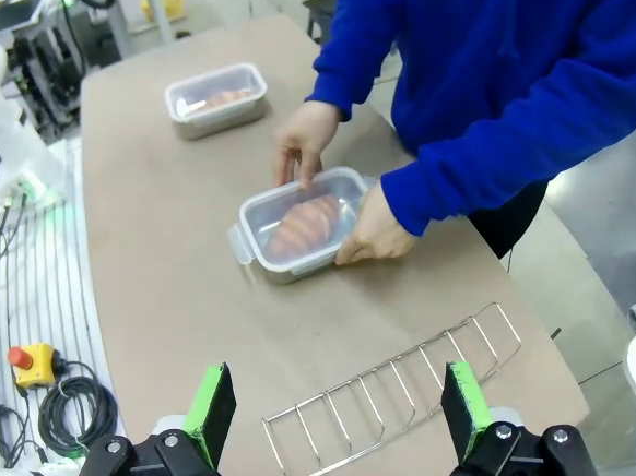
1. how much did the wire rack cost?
can't tell from the photo
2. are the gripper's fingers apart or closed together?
apart
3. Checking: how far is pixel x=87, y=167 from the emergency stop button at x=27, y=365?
0.403 m
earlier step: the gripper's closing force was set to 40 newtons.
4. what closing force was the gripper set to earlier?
it was set to 40 newtons.
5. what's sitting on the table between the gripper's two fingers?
a metal wire rack
